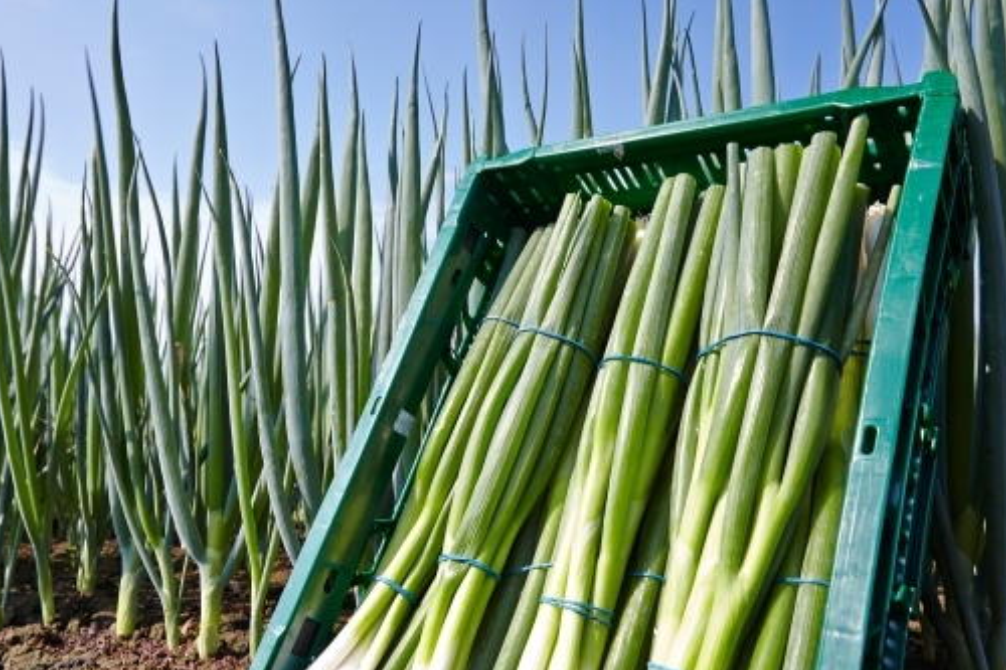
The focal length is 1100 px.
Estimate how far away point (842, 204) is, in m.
0.740
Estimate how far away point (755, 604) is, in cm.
65.5
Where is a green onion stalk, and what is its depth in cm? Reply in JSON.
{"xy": [739, 510], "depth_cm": 67.3}
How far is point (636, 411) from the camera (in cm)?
75.1
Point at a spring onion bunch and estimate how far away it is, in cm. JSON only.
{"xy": [602, 514], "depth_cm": 73.0}
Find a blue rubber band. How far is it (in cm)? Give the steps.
Pixel: (775, 337)
Opposite edges: (701, 351), (842, 357)
Size in the image = sqrt((842 - 701)^2 + (357 - 351)^2) = 141 px
Real size ≈ 9.1 cm
Distance = focal length * real size / size in the image = 1100 * 9.1 / 141 = 71.0 cm
